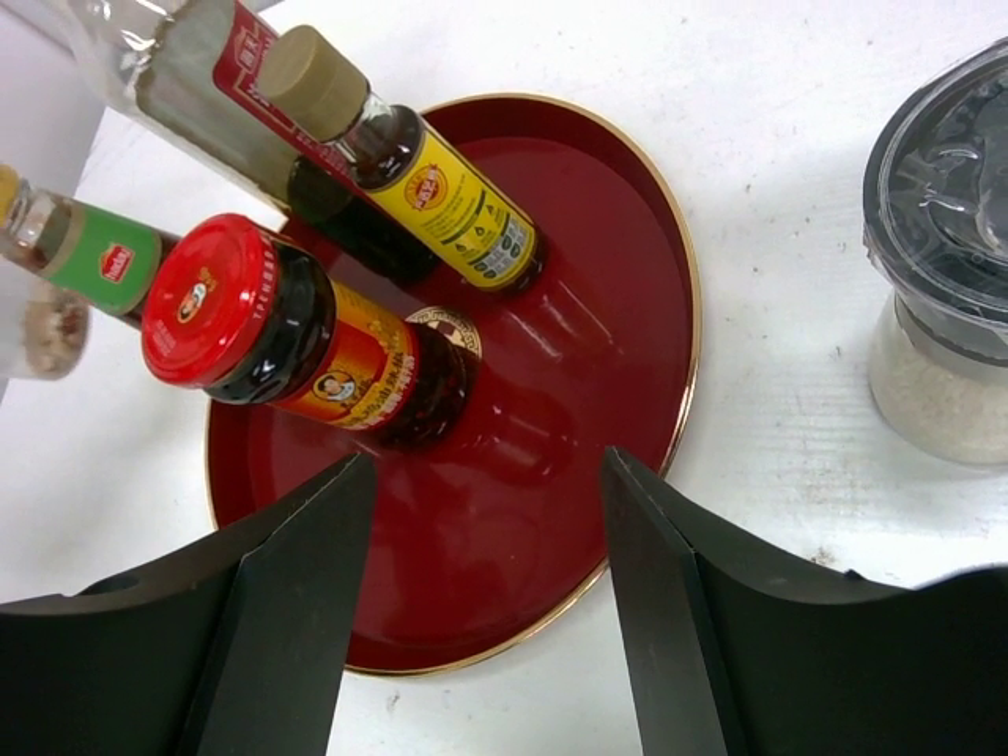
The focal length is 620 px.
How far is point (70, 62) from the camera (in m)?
0.713
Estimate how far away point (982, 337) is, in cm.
11.4
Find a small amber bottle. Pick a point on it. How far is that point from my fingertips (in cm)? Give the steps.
Where the fingertips would meet: at (486, 463), depth ≈ 14.9 cm
Small amber bottle: at (403, 164), depth ≈ 23.2 cm
Forward = object depth - fingertip depth = 23.2 - 14.9 = 8.3 cm
Right of the fingertips ≈ -3.4 cm
Down from the fingertips ≈ -10.1 cm
Distance = √(forward² + right² + down²) = √(8.3² + (-3.4)² + (-10.1)²) = 13.5 cm
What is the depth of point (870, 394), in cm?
22.8
